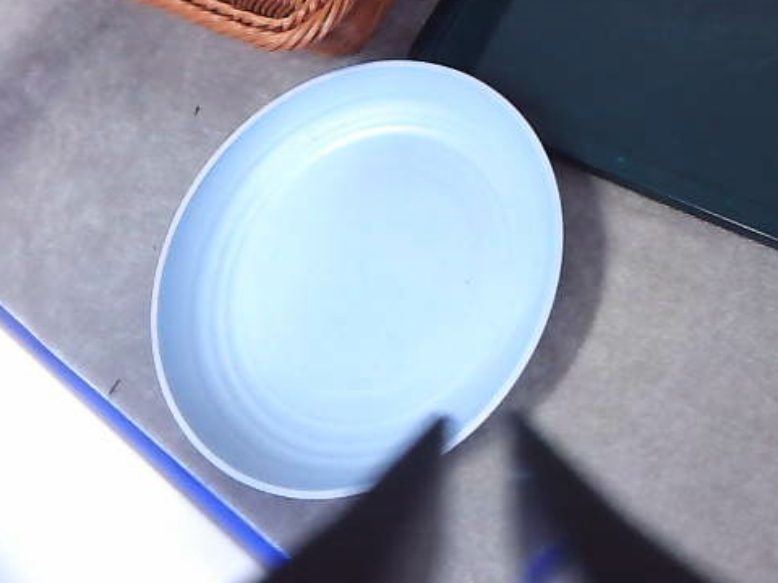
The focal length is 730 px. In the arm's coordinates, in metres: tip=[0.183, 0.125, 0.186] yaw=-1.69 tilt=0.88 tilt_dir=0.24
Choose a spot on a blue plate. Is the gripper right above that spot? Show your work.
Blue plate: at (360, 264)
Going straight down, the gripper lands at: (651, 522)
Gap right in the picture ≈ -0.123 m
Gap up in the picture ≈ 0.115 m
Picture right, in the arm's axes = (cos(yaw), sin(yaw)) = (cos(-1.69), sin(-1.69)) = (-0.119, -0.993)
Picture up, in the arm's axes = (-sin(yaw), cos(yaw)) = (0.993, -0.119)
Move = gap right × picture right + gap up × picture up = -0.123 × (-0.119, -0.993) + 0.115 × (0.993, -0.119) = (0.129, 0.108) m
Target = tip + move = (0.183, 0.125) + (0.129, 0.108) = (0.312, 0.233) m
Distance to move = √(0.129² + 0.108²) = 0.168 m
Lined up (within 0.02 m)? 0.168 ≥ 0.02, so no
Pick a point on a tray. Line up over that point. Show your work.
Tray: at (749, 49)
Going straight down, the gripper lands at: (651, 522)
Gap right in the picture ≈ 0.059 m
Gap up in the picture ≈ 0.182 m
Picture right, in the arm's axes = (cos(yaw), sin(yaw)) = (cos(-1.69), sin(-1.69)) = (-0.119, -0.993)
Picture up, in the arm's axes = (-sin(yaw), cos(yaw)) = (0.993, -0.119)
Move = gap right × picture right + gap up × picture up = 0.059 × (-0.119, -0.993) + 0.182 × (0.993, -0.119) = (0.174, -0.080) m
Target = tip + move = (0.183, 0.125) + (0.174, -0.080) = (0.357, 0.045) m
Distance to move = √(0.174² + (-0.080)²) = 0.192 m
Lined up to begin with (within 0.02 m)? 0.192 ≥ 0.02, so no
